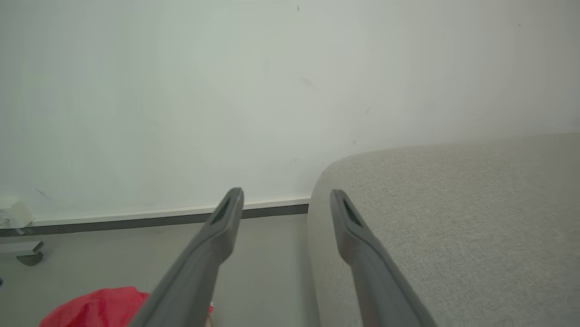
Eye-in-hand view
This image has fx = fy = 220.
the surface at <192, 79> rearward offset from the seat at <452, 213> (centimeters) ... 29.5
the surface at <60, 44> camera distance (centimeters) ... 48.1
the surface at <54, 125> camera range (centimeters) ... 57.9
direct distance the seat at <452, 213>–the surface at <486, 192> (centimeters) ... 6.1
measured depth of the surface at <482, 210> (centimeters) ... 24.1
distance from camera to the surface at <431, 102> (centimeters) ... 59.9
